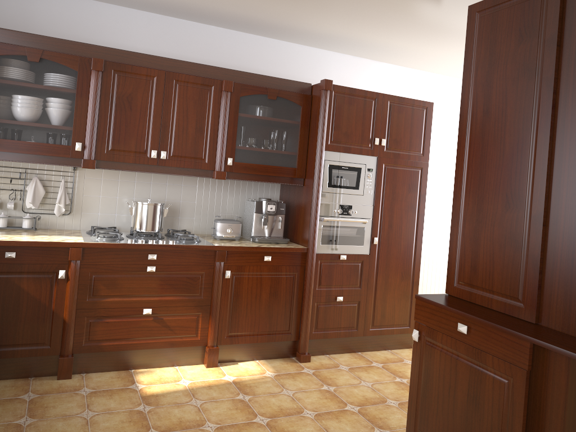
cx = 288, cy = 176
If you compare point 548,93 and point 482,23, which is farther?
point 482,23

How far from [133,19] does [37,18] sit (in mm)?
631

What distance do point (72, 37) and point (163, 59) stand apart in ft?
2.40

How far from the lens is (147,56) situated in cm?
326

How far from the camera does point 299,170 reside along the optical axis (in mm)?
3720

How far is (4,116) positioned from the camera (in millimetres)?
2920

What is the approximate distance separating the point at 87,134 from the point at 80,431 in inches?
65.5

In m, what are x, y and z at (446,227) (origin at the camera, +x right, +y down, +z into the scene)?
(1.57, 0.51, 4.92)

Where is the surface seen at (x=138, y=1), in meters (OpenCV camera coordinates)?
(-1.04, -1.22, 3.47)

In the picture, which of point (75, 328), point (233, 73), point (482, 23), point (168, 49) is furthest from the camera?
point (168, 49)

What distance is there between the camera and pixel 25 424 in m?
2.40

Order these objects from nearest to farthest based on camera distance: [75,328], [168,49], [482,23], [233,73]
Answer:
[482,23], [75,328], [233,73], [168,49]

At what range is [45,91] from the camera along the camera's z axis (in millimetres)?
3007

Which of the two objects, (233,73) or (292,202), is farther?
(292,202)

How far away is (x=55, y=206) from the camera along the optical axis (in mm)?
3388

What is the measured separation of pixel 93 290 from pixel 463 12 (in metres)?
2.88

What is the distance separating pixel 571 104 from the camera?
190 centimetres

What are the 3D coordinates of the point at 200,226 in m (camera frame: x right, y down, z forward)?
(-0.68, 0.39, 3.89)

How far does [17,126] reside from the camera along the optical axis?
2.95 m

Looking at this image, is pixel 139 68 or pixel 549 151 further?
pixel 139 68

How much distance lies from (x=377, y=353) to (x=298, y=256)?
105 centimetres

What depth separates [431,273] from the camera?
15.9 feet

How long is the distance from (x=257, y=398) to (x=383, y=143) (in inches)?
80.3
